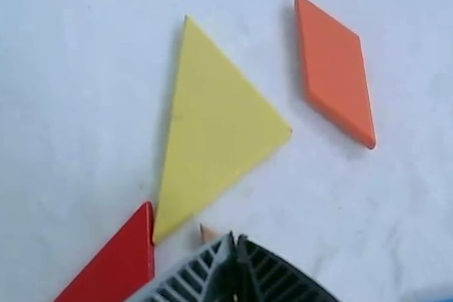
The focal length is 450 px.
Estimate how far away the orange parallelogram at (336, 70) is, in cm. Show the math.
Physical span ≈ 2.6 cm
Edge pixels: (302, 76), (365, 66)
Span in pixels = sqrt((365 - 302)^2 + (76 - 66)^2) = 64 px
Distance from the camera = focal length * physical span / span in pixels = 450 * 2.6 / 64 = 18.3 cm
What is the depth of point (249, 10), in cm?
19.2
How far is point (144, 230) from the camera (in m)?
0.156
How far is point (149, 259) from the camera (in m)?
0.154
